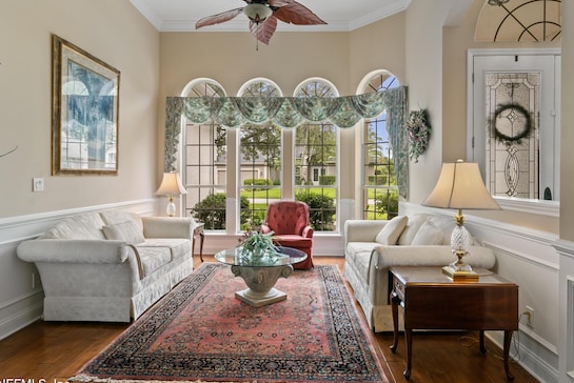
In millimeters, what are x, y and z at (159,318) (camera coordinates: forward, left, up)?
(3226, 1162, -1154)

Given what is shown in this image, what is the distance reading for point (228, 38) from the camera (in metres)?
5.71

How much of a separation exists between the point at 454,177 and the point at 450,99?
1.48m

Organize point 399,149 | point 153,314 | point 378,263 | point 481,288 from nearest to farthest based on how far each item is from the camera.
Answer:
1. point 481,288
2. point 378,263
3. point 153,314
4. point 399,149

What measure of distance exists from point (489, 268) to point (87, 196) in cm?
411

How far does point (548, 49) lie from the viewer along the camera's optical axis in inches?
124

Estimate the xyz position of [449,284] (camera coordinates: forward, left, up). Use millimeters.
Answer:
(2270, -1058, -605)

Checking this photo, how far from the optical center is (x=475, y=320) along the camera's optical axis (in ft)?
7.38

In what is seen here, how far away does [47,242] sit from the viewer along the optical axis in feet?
9.74

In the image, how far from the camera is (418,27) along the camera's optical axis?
4.31 m

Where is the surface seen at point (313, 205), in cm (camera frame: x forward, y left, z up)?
(592, -45, -24)

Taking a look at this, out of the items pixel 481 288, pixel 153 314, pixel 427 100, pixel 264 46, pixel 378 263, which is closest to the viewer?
pixel 481 288

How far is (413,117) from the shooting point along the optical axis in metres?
4.29

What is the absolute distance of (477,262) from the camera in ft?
9.07

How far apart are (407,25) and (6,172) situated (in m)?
4.93

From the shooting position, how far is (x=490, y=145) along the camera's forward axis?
11.1 feet

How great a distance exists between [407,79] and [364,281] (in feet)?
9.78

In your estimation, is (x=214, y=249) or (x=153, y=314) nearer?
(x=153, y=314)

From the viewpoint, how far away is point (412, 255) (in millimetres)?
2778

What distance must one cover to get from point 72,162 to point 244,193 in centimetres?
279

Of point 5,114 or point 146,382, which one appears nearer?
point 146,382

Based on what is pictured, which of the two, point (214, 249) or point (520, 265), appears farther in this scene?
point (214, 249)

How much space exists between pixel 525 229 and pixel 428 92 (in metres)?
2.06
